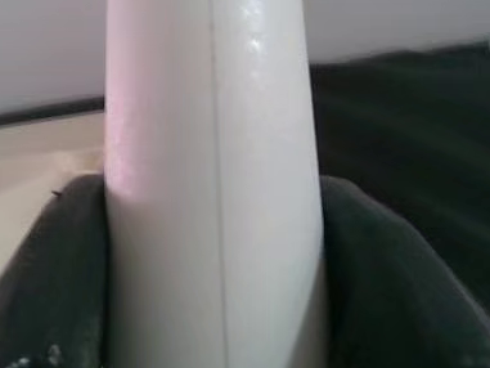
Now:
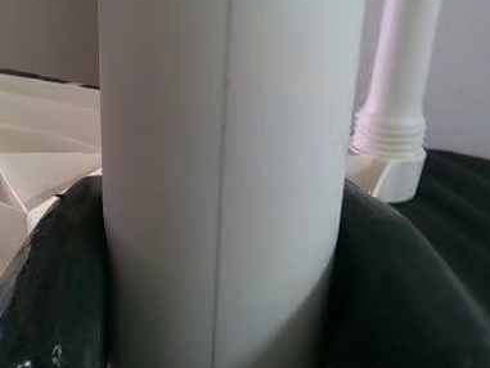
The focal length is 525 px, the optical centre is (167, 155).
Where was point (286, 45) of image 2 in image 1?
moved
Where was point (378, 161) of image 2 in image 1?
hidden
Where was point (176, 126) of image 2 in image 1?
moved
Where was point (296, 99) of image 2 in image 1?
moved
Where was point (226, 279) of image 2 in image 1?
moved
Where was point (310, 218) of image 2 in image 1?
moved
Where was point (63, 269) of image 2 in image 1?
on the gripper
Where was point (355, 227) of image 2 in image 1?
on the gripper
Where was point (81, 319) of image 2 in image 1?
on the gripper
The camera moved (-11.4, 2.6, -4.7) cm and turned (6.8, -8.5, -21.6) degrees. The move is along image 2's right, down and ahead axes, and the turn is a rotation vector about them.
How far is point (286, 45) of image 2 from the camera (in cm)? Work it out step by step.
Same point in image 1: it moved, so can't triangulate
Depth ≈ 6.0 cm
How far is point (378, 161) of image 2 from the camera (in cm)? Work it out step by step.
Same point in image 1: hidden, so can't triangulate
Depth ≈ 40.1 cm
